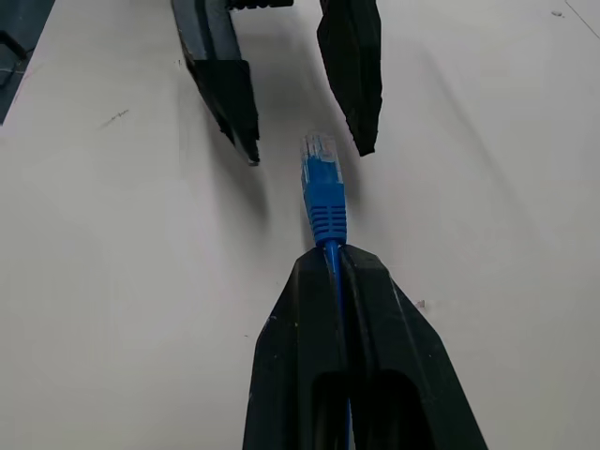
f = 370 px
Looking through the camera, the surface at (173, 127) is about 0.173 m away.
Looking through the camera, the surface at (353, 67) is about 0.130 m away.
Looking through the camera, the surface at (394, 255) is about 0.155 m away.
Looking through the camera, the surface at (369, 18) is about 0.130 m away.
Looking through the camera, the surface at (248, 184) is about 0.163 m away.
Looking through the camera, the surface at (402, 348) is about 0.062 m away.
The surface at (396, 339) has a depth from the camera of 0.063 m.
